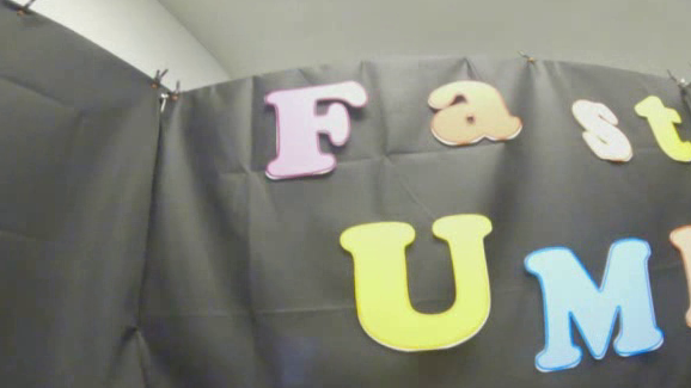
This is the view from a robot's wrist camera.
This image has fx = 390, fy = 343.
closer one? the point at 347,55 / the point at 152,177
Format: JSON
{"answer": "point at 152,177"}
closer one? the point at 69,31 / the point at 421,381
Format: JSON
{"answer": "point at 421,381"}
closer one? the point at 85,240 / the point at 30,177
Format: JSON
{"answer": "point at 30,177"}
Measure how far the point at 85,240 and the point at 69,31 are from each other. Give it in metres. Format: JSON
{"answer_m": 0.764}
How far away does the point at 193,385 sit from the point where this was shot? Give it in metres. Format: JSON
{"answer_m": 0.739}
Please compute the straight-line distance between the point at 421,381 and the point at 347,55. Give it in metres. Format: JSON
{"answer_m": 2.983}
